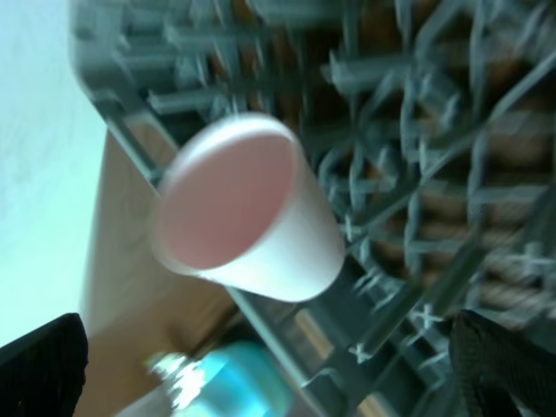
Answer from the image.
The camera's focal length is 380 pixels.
Q1. which of the point at (422, 96) and the point at (172, 137) does the camera see from farther away
A1. the point at (172, 137)

Q2. What's the range from the camera to the point at (28, 16) in m?
A2. about 0.34 m

Q3. Can you tell how far the point at (521, 195) is from the camera in m?
A3. about 0.20 m

Q4. Quick one: the point at (415, 154) or the point at (44, 196), which is farther out from the camera?
A4. the point at (44, 196)

Q5. How far from the camera would you say the point at (343, 109) is in m?
A5. about 0.26 m

